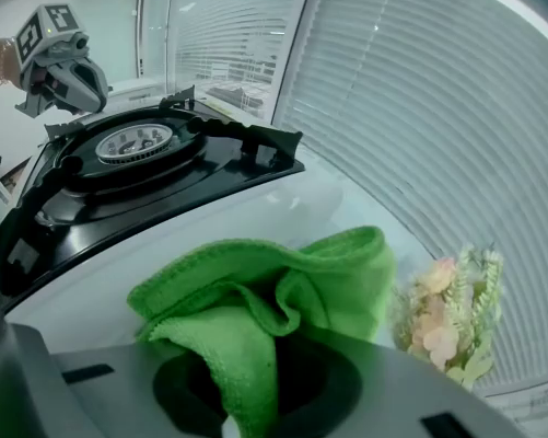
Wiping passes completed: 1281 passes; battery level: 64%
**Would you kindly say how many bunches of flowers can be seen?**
One

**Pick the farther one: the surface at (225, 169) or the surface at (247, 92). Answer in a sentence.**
The surface at (247, 92) is the farther one.

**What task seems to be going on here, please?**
Cleaning the stove area

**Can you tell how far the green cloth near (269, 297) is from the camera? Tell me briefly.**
About 88 mm.

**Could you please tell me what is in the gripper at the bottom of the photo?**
A green cloth

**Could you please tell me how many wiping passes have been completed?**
1281 passes

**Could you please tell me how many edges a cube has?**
A cube has twelve edges.

